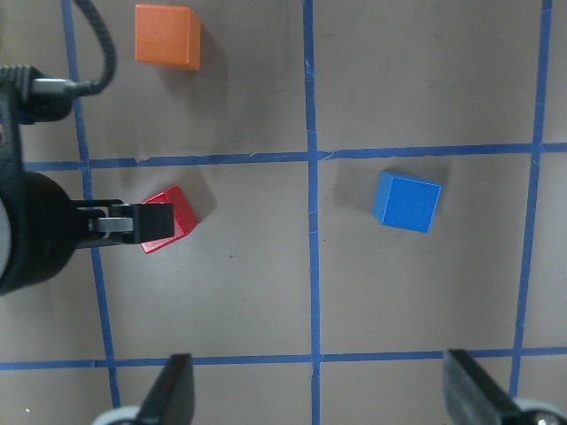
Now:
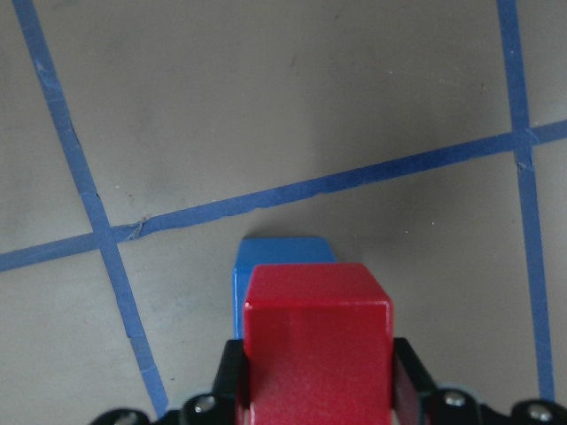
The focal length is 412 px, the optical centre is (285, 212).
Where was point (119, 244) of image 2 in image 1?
[318, 161]
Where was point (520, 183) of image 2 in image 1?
[531, 170]
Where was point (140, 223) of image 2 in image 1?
[333, 152]
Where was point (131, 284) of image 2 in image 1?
[318, 183]
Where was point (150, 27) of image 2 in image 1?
[366, 55]
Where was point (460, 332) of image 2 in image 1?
[483, 246]
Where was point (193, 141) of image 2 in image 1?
[371, 115]
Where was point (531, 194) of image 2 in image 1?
[535, 177]
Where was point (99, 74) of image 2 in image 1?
[335, 72]
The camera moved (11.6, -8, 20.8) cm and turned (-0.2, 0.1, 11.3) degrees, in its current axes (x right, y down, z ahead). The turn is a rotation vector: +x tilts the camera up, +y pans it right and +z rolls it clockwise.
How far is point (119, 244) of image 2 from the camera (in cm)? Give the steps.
Same point in image 1: (318, 161)
Lens distortion: small
Without the rotation = (318, 161) rotated by (0.2, -0.1, -11.3) degrees = (307, 154)
Parallax in x = 307 - 119 = 188 px
Pixels from centre = 307 - 285 = 22 px
Depth = (focal length × move right - pixels from centre × move ahead) / parallax = (412 × 11.6 - 22 × 20.8) / 188 = (4779.2 - 457.6) / 188 = 4321.6 / 188 = 23.0 cm
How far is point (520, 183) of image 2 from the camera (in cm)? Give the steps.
Same point in image 1: (531, 170)
Lens distortion: small
Without the rotation = (531, 170) rotated by (0.2, -0.1, -11.3) degrees = (517, 121)
Parallax in y = 121 - 183 = -62 px
Pixels from centre = 121 - 212 = -91 px
Depth = (focal length × move down - pixels from centre × move ahead) / parallax = (412 × (-8) - (-91) × 20.8) / (-62) = (-3296 - (-1892.8)) / (-62) = -1403.2 / (-62) = 22.6 cm
